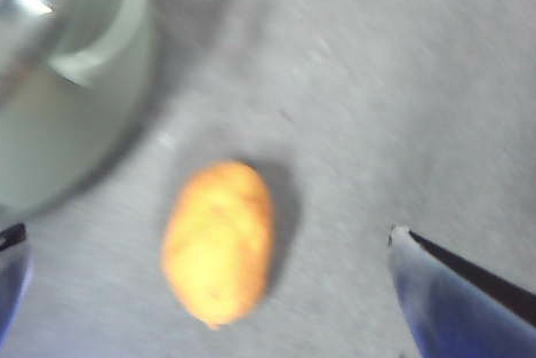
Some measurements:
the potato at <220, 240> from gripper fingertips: 15.9 centimetres
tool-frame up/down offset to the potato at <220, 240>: 8.6 centimetres down
